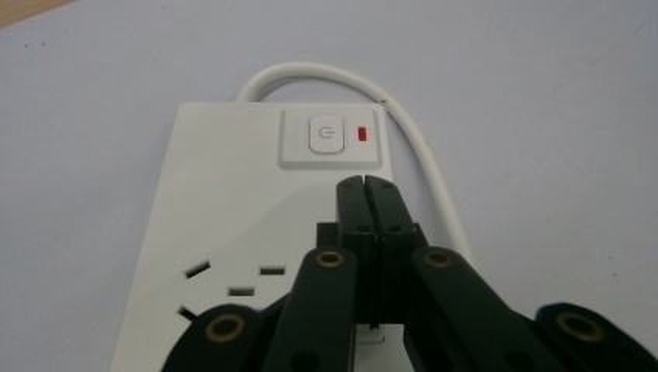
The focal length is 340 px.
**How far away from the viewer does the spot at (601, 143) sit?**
about 0.165 meters

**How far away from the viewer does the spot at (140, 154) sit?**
about 0.153 meters

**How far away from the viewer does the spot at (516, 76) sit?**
about 0.186 meters

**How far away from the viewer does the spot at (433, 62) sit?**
about 0.189 meters

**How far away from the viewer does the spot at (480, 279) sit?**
about 0.065 meters

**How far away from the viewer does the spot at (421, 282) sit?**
about 0.066 meters

